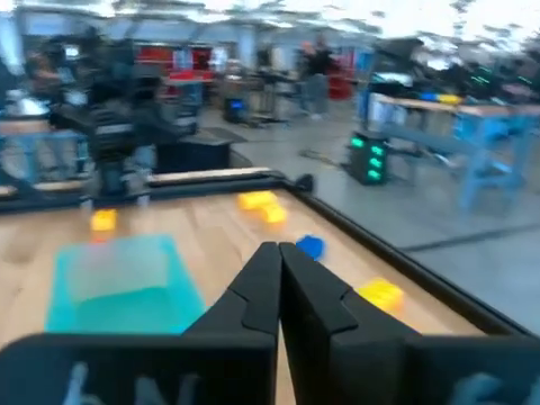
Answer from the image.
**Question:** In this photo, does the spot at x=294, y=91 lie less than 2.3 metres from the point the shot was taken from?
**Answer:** no

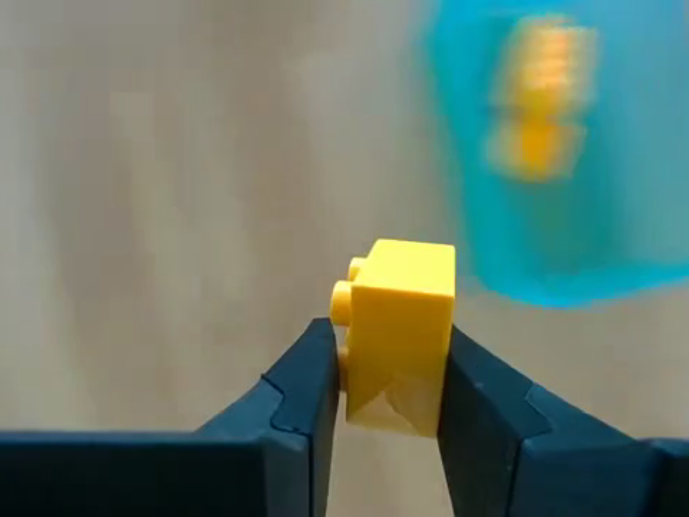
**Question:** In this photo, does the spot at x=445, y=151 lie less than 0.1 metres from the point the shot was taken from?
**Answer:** no

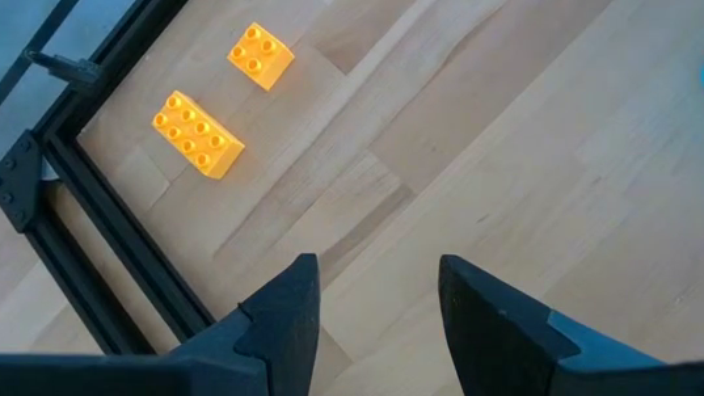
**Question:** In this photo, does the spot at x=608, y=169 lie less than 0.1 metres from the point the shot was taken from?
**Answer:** no

